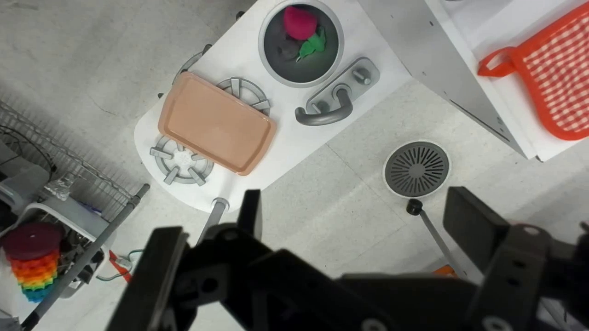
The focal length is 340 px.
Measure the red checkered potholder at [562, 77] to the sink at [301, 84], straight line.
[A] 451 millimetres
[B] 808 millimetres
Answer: [A]
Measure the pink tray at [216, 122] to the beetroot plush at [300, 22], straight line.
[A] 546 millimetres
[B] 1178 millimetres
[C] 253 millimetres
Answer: [C]
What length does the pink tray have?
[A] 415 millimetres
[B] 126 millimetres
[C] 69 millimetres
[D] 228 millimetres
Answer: [D]
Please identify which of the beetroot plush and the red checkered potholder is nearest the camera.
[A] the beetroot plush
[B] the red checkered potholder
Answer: [B]
